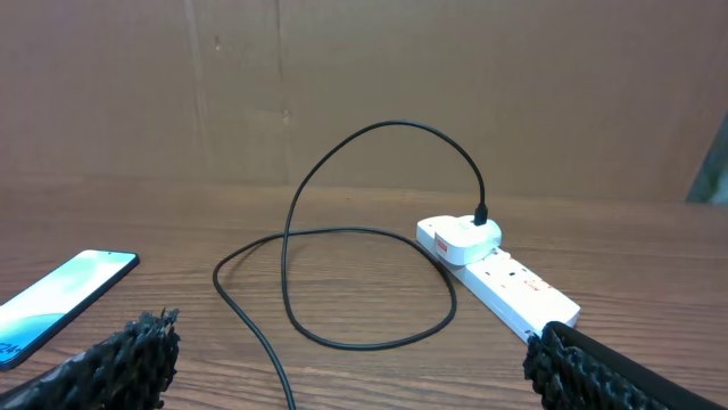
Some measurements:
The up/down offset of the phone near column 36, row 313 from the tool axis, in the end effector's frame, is 16.5 centimetres down.
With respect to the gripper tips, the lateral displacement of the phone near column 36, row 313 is 30.5 centimetres left.
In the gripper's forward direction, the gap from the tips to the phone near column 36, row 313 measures 19.5 centimetres.
